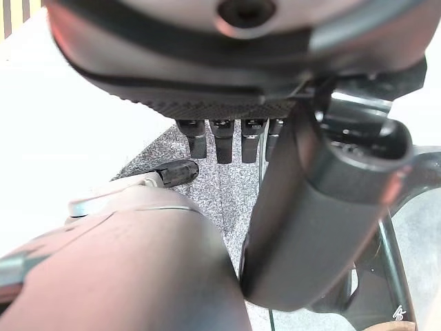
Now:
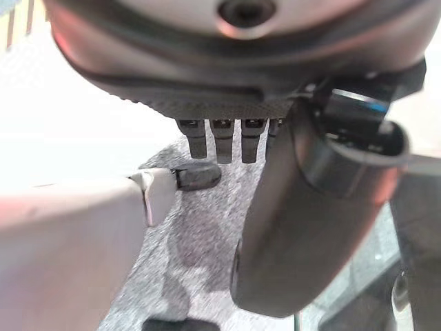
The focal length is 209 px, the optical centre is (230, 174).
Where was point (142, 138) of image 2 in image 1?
[121, 142]
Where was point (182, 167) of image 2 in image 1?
[161, 166]
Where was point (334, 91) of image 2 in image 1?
on the gripper
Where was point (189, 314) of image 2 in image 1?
hidden
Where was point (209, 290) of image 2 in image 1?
hidden
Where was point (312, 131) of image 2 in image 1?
on the gripper
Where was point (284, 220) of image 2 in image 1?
on the gripper
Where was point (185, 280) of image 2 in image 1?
hidden
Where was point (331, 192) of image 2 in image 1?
on the gripper
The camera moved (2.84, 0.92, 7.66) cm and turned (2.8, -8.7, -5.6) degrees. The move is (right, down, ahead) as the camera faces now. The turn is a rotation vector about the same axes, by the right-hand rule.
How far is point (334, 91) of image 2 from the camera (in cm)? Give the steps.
In image 1: it moves with the camera, so can't triangulate
Estimated depth ≈ 5.4 cm
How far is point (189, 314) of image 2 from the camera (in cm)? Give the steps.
In image 1: hidden, so can't triangulate
Estimated depth ≈ 54.3 cm
